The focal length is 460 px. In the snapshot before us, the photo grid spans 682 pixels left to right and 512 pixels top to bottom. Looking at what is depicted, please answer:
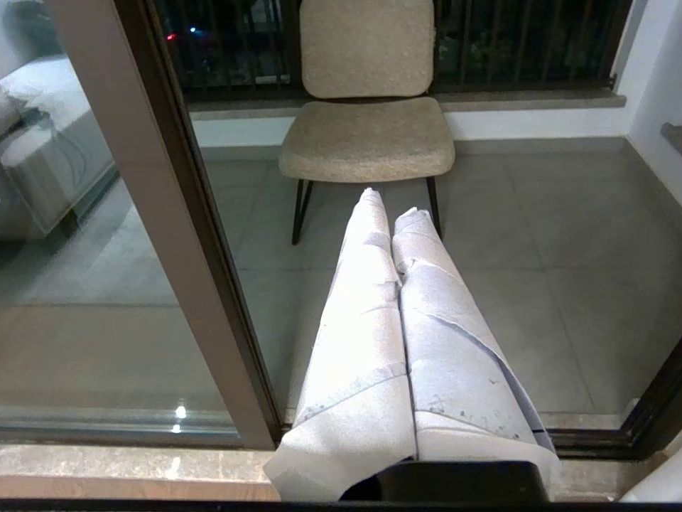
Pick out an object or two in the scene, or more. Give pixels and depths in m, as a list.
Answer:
- stone threshold (109, 462): 1.180 m

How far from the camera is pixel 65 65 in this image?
526 millimetres

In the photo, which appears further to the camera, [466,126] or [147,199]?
[466,126]

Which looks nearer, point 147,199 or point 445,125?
point 147,199

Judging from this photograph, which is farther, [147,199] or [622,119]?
[622,119]

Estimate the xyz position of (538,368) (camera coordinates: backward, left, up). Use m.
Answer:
(-1.312, -0.576, -0.326)

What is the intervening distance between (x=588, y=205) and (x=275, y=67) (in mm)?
1460

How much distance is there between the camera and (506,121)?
2.094 metres

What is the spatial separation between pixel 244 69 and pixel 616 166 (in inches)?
66.86

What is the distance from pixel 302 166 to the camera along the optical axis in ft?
5.101

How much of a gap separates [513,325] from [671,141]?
920 mm

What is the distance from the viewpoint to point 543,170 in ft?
6.498

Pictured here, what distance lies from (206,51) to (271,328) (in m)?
1.351

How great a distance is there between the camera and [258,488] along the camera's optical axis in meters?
1.090

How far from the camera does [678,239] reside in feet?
5.265

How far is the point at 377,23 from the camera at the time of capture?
5.617ft

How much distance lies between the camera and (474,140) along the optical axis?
2.158 metres

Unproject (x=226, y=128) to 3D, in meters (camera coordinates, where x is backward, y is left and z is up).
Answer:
(-2.180, 0.533, 0.595)
